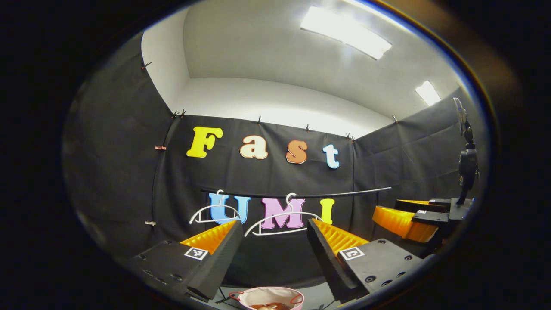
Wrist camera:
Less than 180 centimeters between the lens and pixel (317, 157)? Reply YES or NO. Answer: YES
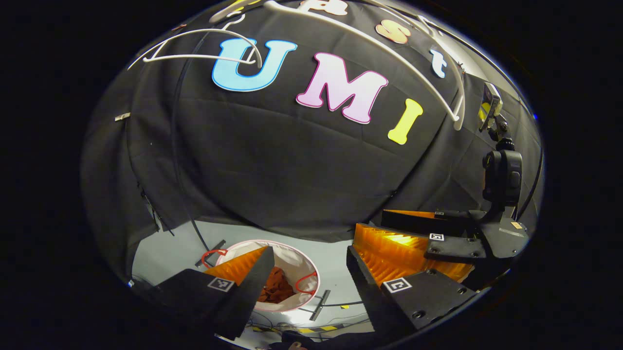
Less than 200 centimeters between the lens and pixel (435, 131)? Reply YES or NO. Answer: YES
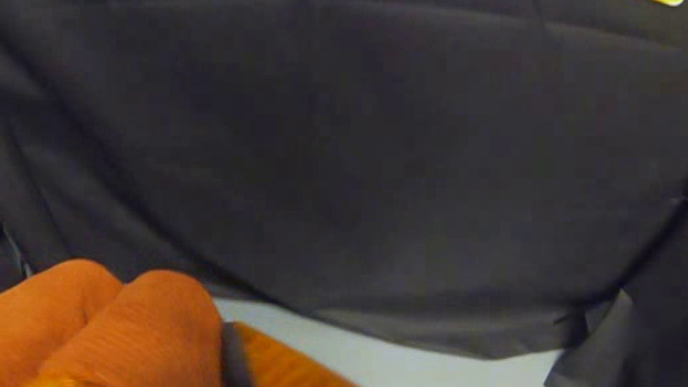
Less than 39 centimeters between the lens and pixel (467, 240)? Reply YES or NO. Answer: NO
